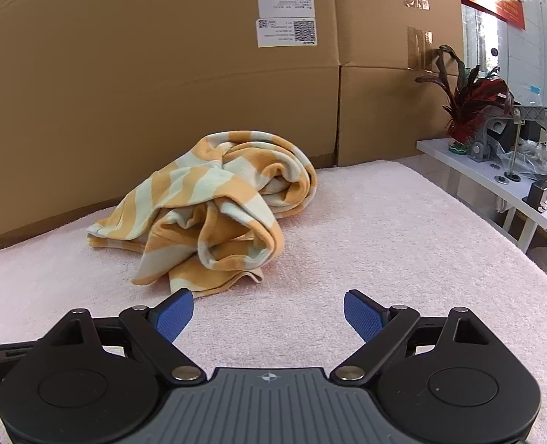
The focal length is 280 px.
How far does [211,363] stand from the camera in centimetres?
15.3

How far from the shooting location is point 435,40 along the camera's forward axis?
13.91 inches

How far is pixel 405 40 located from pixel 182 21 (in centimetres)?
33.3

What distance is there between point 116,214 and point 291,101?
262 mm

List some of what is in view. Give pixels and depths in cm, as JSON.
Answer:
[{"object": "red-leaved plant", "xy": [469, 101], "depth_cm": 33.1}, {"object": "white side table", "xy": [491, 176], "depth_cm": 31.4}]

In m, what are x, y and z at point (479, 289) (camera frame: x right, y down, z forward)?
(0.164, 0.052, 0.170)

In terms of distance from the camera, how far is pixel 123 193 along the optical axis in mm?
352

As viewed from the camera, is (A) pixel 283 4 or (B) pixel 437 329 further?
(A) pixel 283 4

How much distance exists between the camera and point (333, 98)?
1.169 ft

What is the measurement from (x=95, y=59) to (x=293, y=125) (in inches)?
11.07

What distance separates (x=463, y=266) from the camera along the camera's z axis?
7.65 inches

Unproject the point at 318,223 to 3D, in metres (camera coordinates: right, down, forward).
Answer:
(0.045, 0.001, 0.274)

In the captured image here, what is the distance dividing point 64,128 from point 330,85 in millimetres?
366

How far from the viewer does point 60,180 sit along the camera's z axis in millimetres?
306

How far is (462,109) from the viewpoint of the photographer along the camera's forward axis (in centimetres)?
35.0

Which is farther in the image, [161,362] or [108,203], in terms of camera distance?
[108,203]

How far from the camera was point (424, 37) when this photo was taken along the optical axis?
0.344 meters

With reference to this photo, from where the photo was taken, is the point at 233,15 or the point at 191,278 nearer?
the point at 191,278
